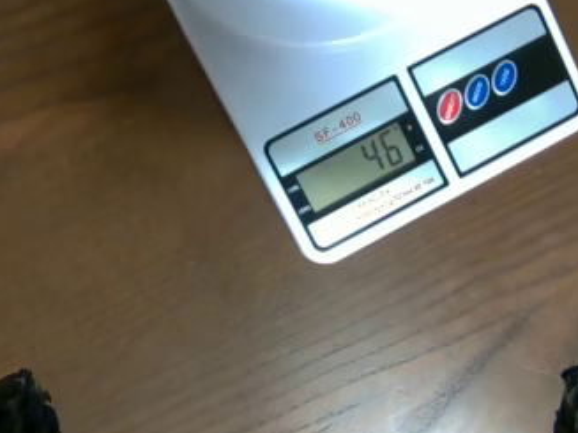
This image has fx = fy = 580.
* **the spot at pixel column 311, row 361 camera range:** 27.1 cm
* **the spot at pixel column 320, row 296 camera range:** 27.2 cm
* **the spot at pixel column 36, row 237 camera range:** 27.1 cm
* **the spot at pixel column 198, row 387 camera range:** 27.0 cm
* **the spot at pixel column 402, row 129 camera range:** 25.6 cm
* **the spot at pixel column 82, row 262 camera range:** 27.1 cm
